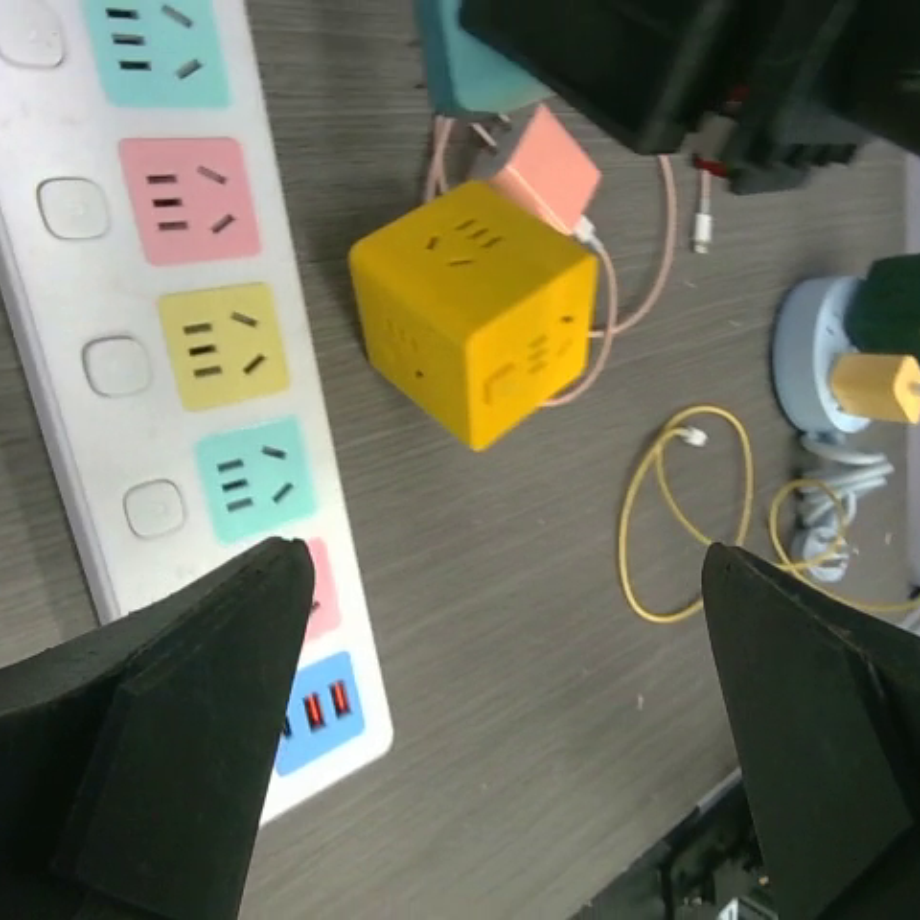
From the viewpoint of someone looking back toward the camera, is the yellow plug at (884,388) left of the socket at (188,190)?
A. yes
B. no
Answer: A
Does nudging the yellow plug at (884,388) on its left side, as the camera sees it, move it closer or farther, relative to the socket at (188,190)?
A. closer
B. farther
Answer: B
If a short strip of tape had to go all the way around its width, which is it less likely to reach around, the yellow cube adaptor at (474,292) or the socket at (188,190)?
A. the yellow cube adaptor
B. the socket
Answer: A
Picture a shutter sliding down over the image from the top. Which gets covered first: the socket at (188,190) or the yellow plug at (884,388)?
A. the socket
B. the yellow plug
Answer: A
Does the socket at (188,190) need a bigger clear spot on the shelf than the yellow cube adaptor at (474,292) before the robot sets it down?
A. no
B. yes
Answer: A
